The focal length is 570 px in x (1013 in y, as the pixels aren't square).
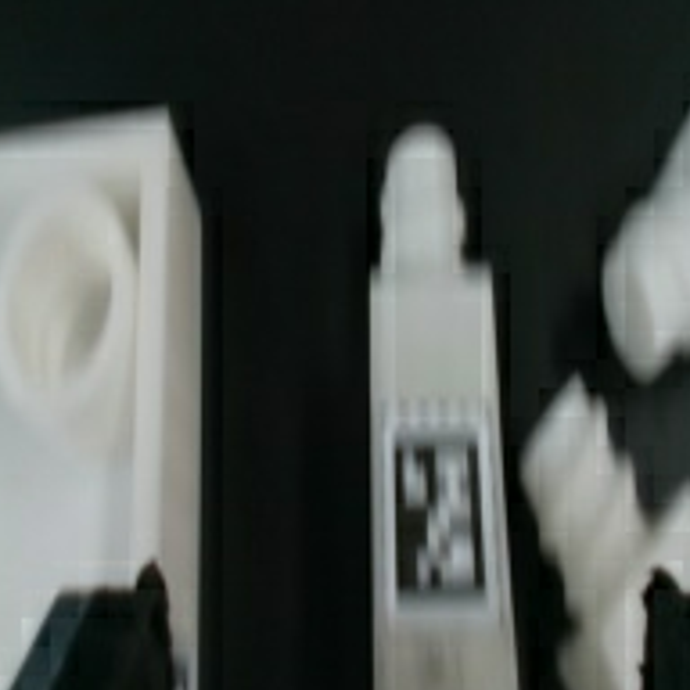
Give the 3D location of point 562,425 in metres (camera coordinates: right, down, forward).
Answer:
(0.053, 0.011, 0.135)

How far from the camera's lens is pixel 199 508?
6.27 inches

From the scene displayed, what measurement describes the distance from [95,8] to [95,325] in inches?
2.68

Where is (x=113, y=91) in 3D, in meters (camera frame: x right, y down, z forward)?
(-0.075, -0.046, 0.187)

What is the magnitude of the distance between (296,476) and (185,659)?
38 mm

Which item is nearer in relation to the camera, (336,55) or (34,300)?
(34,300)

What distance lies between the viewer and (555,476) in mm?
135

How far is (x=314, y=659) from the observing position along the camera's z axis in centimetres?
15.0

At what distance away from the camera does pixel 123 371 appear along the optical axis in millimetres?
140

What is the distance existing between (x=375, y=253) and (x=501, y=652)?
0.08 metres

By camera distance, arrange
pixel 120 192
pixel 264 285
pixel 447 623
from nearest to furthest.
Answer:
pixel 447 623 < pixel 120 192 < pixel 264 285

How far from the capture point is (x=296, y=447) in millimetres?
162

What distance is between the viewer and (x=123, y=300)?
14.0 centimetres

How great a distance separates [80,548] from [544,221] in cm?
14.2

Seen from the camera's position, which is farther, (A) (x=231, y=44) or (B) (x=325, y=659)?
(A) (x=231, y=44)

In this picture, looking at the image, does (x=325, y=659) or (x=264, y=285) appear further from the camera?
(x=264, y=285)

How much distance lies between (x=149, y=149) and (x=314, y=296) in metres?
0.05

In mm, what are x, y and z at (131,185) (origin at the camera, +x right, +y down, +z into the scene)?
(-55, -23, 148)

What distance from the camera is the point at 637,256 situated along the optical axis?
0.475ft

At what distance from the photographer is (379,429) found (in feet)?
0.43

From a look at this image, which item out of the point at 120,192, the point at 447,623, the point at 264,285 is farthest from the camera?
the point at 264,285

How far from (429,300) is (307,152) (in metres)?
0.06

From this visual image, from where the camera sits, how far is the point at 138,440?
131mm
